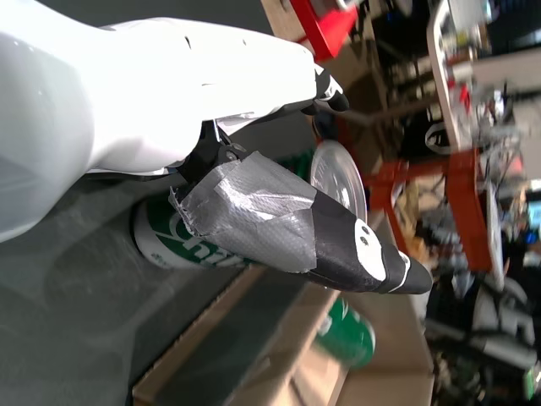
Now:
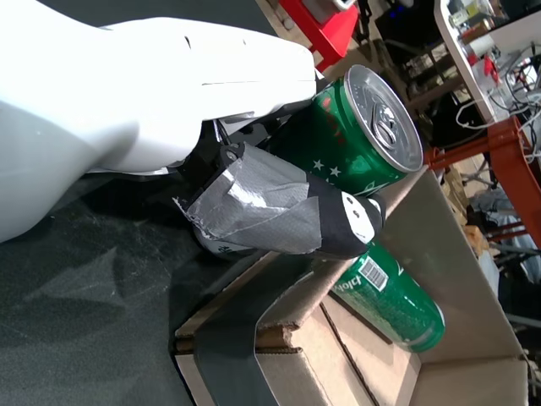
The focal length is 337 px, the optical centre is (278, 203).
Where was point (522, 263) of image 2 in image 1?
[454, 278]
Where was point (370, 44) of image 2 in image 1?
[362, 42]
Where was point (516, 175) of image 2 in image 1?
[466, 202]
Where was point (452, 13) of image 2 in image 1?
[443, 35]
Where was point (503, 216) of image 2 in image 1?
[447, 232]
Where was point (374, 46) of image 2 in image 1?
[366, 44]
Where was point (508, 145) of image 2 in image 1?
[464, 175]
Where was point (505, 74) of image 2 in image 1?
[477, 105]
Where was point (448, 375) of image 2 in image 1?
[369, 382]
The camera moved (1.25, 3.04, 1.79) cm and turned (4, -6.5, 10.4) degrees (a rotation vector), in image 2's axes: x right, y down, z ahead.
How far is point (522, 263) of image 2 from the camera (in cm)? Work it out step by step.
Same point in image 1: (454, 278)
Lens distortion: small
Corrected for the turn = (454, 278) rotated by (-4, 6.5, -10.4) degrees = (523, 270)
Shift in y = 270 - 263 = 7 px, too small to triangulate
Estimated depth ≈ 158.5 cm
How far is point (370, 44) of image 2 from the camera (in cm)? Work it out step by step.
Same point in image 1: (362, 42)
Lens distortion: small
Corrected for the turn = (362, 42) rotated by (-4, 6.5, -10.4) degrees = (372, 50)
Shift in y = 50 - 44 = 6 px, too small to triangulate
Estimated depth ≈ 257.2 cm
